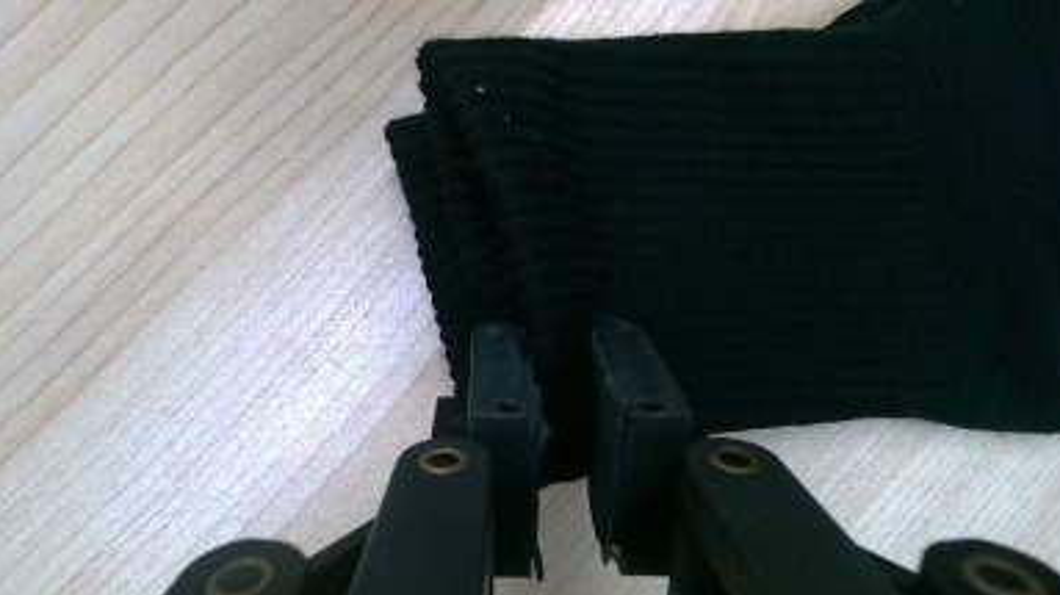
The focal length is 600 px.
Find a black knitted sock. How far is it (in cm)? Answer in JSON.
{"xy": [787, 195], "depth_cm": 10.3}
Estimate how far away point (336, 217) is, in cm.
12.5
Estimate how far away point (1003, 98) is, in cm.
10.7
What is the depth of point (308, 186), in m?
0.13
